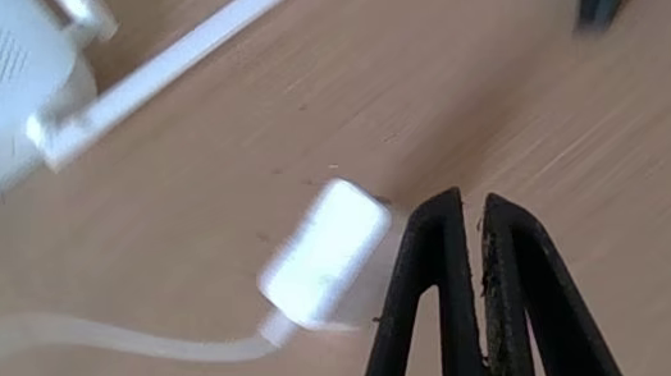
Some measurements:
Is the breadth of the adapter smaller than 1.4 centimeters?

No

Measure the adapter for me, longest side. [centimetres] Tell me briefly.

Somewhere around 6.0 centimeters.

depth from camera for the adapter
[centimetres] Tell me briefly.

33.0 centimeters from the camera.

